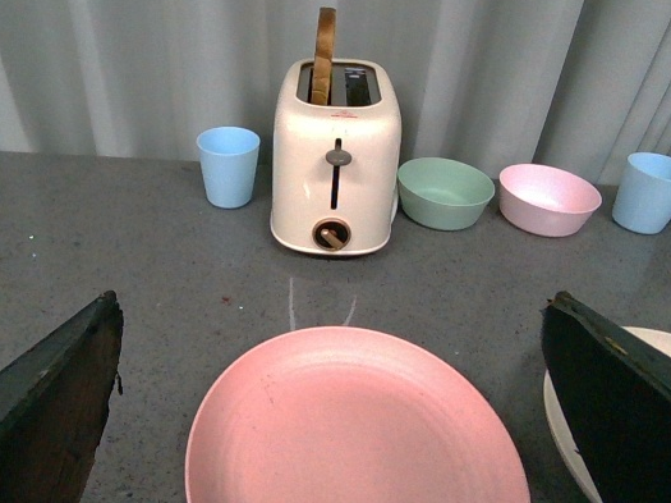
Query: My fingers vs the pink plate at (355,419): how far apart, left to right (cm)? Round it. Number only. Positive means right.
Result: 5
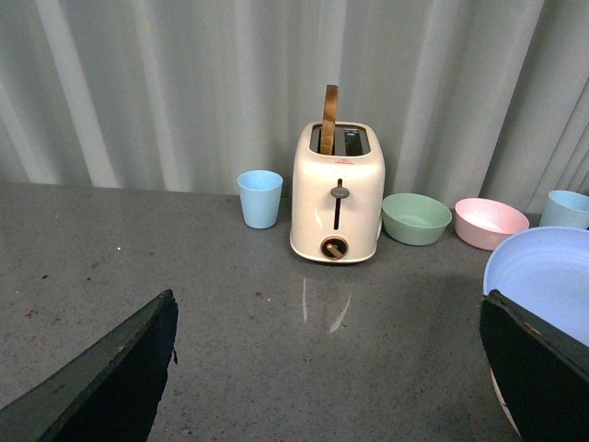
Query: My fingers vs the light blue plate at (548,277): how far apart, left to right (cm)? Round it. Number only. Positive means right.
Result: 26
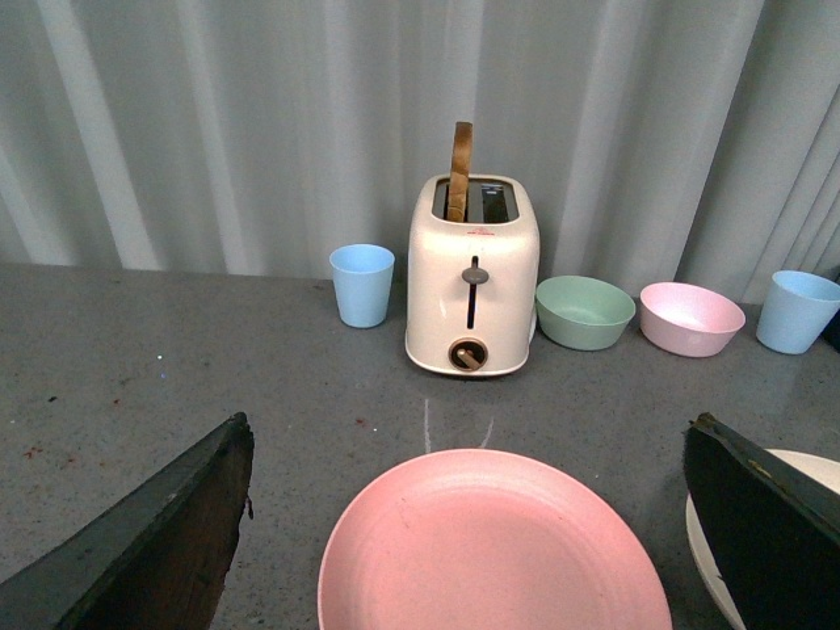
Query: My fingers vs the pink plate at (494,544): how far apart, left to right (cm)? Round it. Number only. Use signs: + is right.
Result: 5
